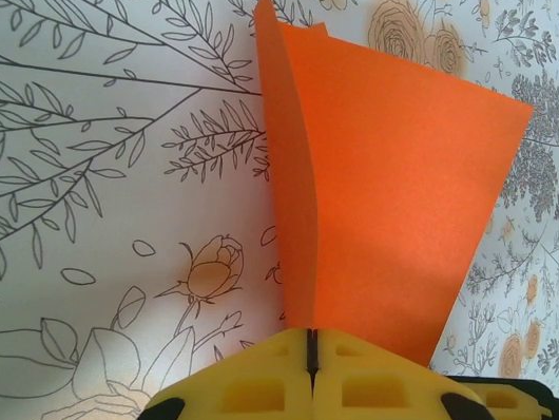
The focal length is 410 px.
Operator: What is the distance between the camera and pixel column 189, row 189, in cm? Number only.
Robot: 11.1
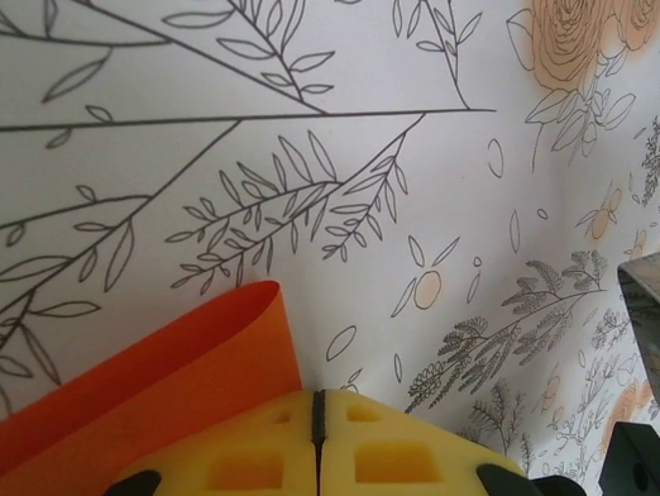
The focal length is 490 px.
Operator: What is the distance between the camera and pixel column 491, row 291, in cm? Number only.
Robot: 13.0
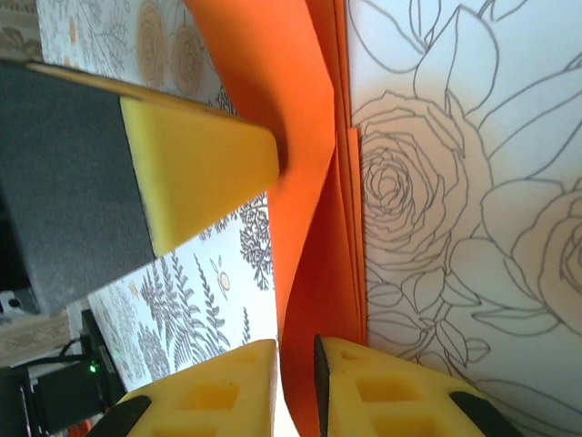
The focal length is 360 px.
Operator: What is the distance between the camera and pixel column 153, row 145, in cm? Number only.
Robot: 7.4
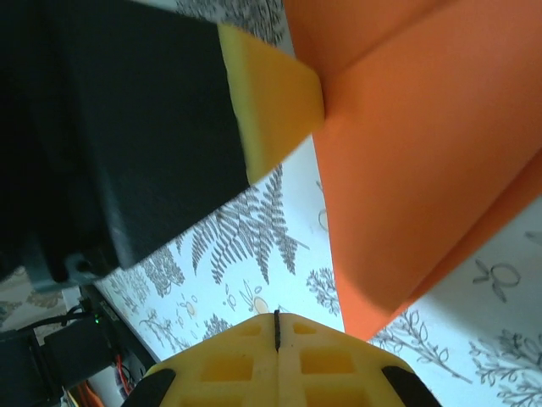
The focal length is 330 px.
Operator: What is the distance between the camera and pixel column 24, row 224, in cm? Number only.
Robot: 7.1
